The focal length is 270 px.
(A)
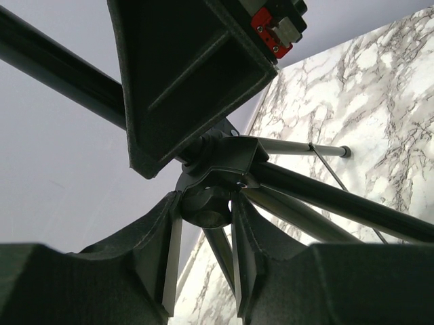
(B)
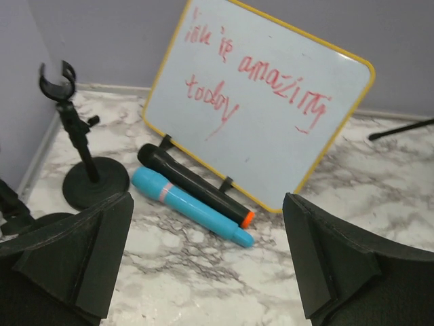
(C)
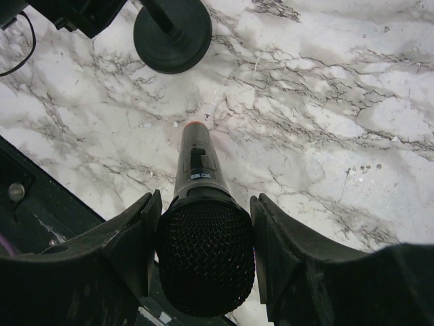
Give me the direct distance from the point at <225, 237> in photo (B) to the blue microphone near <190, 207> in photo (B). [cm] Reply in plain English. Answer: 7.6 centimetres
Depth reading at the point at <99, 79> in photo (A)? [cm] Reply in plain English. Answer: The depth is 12.2 centimetres.
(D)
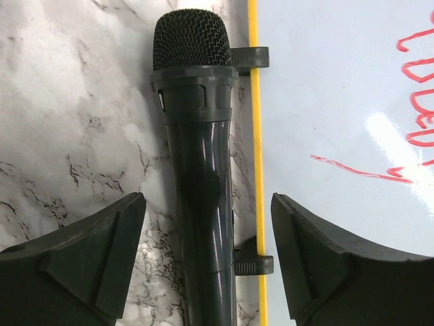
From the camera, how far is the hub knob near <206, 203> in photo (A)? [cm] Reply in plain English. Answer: Roughly 13.2 centimetres from the viewpoint.
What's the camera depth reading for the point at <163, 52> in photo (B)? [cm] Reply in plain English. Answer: It's 59.1 centimetres away.
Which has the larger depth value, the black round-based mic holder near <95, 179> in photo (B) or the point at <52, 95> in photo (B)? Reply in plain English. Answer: The black round-based mic holder near <95, 179> in photo (B) is further away.
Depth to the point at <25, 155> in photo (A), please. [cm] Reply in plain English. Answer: The point at <25, 155> in photo (A) sits about 45.7 centimetres away.
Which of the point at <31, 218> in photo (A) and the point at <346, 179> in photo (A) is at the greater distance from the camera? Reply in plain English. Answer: The point at <31, 218> in photo (A) is deeper.
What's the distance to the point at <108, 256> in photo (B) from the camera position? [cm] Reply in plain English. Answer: Close to 11.7 centimetres.
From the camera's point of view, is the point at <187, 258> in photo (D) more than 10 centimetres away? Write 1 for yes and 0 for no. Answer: 1
